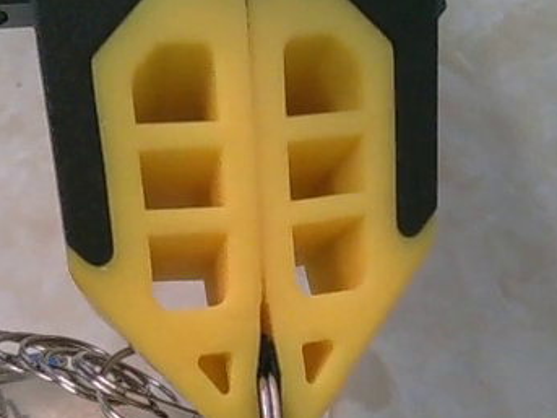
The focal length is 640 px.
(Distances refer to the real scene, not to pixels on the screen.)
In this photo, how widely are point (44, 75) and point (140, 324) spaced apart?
0.033m

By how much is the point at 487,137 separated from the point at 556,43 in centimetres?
8.9

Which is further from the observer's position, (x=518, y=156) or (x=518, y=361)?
(x=518, y=156)

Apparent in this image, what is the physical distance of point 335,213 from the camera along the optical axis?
8.7 cm

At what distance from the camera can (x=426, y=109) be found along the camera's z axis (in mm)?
89

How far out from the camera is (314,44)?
3.42 inches

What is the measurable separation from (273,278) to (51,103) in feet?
0.118

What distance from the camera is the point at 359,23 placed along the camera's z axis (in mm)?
86

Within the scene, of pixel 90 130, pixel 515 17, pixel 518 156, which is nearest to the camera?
pixel 90 130

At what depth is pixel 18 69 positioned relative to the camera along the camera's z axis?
0.322 metres

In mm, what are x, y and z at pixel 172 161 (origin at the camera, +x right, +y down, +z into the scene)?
(-14, -6, 84)

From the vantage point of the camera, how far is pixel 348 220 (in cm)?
8.9

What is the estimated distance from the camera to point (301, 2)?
0.276 ft

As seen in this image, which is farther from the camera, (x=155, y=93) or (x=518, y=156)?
(x=518, y=156)

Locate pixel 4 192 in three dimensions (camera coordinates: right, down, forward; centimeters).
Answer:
(-12.1, -0.7, 27.6)

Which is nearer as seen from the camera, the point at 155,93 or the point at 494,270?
the point at 155,93

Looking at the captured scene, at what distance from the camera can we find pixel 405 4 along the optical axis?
0.087m

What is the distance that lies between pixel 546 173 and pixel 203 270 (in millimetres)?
260

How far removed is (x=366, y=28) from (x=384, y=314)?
0.038 m

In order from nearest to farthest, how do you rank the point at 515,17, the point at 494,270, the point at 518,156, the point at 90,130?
the point at 90,130 < the point at 494,270 < the point at 518,156 < the point at 515,17

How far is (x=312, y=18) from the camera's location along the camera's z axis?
8.5 cm

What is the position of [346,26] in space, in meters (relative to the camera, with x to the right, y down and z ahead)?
(0.009, -0.023, 0.086)

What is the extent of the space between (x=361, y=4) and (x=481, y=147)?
0.822 ft
